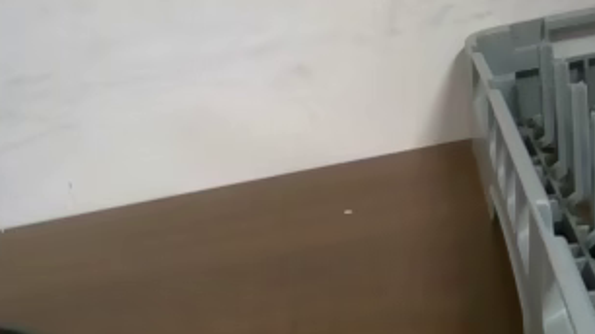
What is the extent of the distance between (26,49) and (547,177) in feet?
1.571

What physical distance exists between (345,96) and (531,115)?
0.171 metres

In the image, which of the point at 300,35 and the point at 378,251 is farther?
the point at 300,35

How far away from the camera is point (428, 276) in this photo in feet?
1.368

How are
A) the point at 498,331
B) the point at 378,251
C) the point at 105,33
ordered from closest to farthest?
the point at 498,331
the point at 378,251
the point at 105,33

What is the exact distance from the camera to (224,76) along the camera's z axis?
1.988 ft

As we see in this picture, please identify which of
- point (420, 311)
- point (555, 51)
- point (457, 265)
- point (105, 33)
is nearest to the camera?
point (420, 311)

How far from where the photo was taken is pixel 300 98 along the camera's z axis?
60.6 centimetres

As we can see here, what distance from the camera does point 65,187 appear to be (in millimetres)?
673

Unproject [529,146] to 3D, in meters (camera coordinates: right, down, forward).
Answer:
(0.197, -0.017, 0.523)

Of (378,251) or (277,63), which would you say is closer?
(378,251)

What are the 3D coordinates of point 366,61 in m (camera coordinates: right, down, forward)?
(0.064, -0.096, 0.584)

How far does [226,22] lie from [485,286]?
336mm

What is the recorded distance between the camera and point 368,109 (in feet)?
1.977

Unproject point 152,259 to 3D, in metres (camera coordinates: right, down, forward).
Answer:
(-0.122, 0.080, 0.548)

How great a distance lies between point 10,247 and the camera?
651mm

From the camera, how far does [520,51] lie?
534 mm

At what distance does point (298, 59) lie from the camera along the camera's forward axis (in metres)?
0.592

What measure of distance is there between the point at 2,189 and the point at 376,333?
1.549 feet

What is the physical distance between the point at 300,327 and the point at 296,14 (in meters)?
0.294

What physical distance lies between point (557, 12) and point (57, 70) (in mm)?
459

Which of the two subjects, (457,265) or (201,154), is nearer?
(457,265)

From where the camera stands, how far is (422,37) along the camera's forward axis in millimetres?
570
